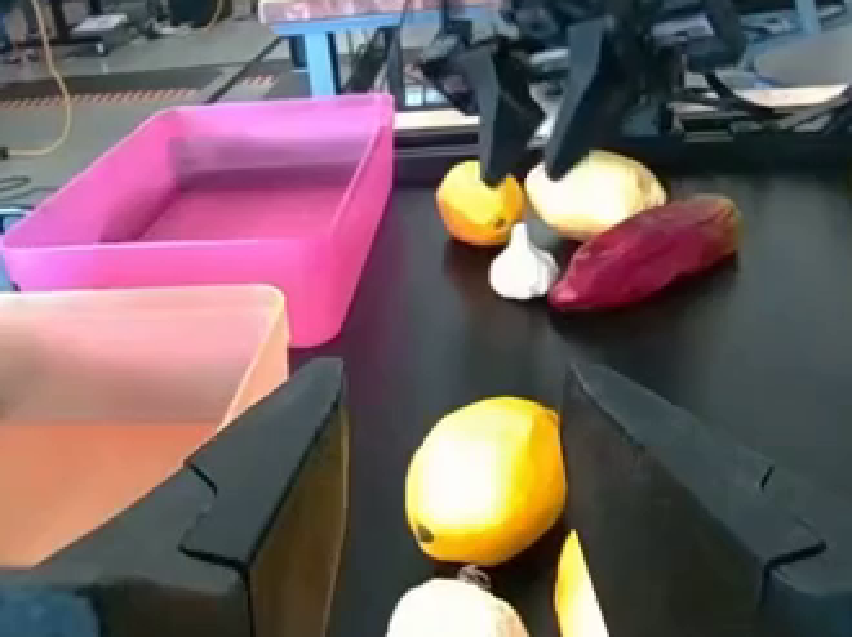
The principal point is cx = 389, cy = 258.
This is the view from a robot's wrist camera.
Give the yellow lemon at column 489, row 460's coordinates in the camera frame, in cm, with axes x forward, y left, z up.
28.2, -3.4, -6.9

